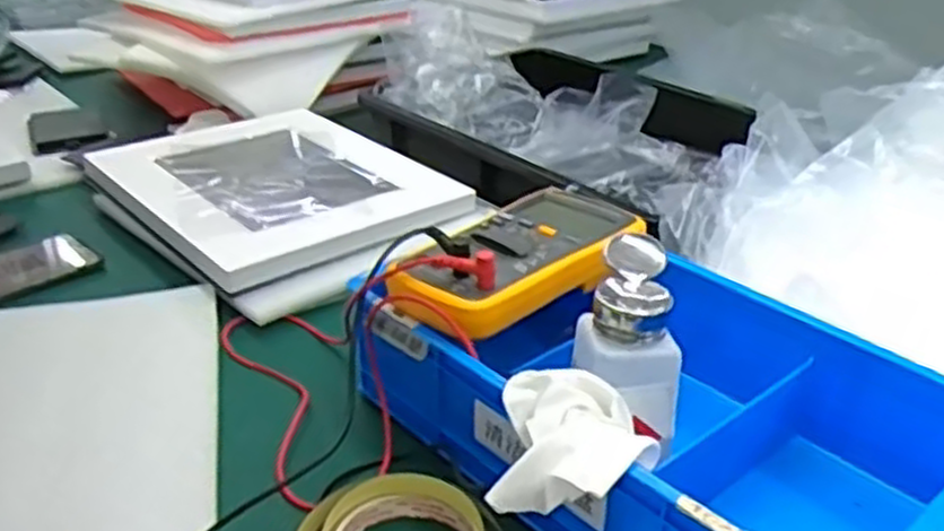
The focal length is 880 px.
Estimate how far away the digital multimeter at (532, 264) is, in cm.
56.6
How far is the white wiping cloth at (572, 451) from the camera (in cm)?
43.6
